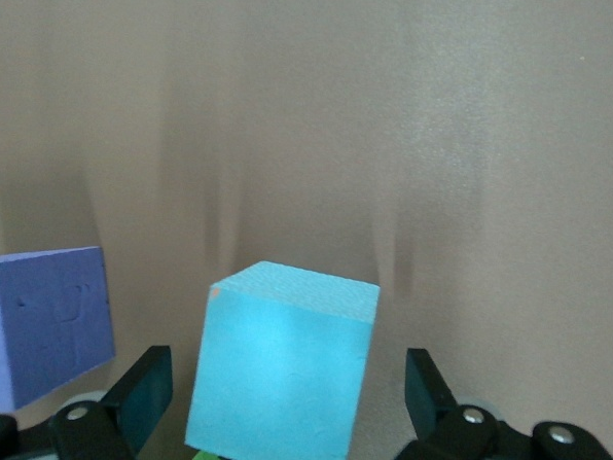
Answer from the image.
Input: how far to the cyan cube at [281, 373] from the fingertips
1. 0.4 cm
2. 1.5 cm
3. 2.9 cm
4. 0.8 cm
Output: 3. 2.9 cm
